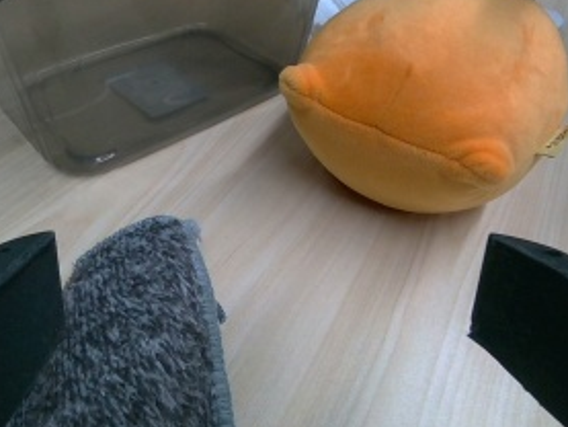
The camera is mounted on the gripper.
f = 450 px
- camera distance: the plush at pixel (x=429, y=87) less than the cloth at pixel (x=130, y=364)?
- No
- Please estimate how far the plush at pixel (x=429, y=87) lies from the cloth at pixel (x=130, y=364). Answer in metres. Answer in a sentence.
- The real-world distance between the plush at pixel (x=429, y=87) and the cloth at pixel (x=130, y=364) is approximately 0.159 m.
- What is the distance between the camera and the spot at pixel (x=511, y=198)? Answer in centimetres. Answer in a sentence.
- The depth of the spot at pixel (x=511, y=198) is 27.8 cm.
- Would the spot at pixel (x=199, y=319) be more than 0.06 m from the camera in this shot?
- Yes
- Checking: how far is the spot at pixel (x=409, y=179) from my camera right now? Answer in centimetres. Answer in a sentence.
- In this image, the depth of the spot at pixel (x=409, y=179) is roughly 21.4 cm.
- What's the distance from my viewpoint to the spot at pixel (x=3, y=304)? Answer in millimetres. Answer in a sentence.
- Measured from the camera, the spot at pixel (x=3, y=304) is 65 mm away.
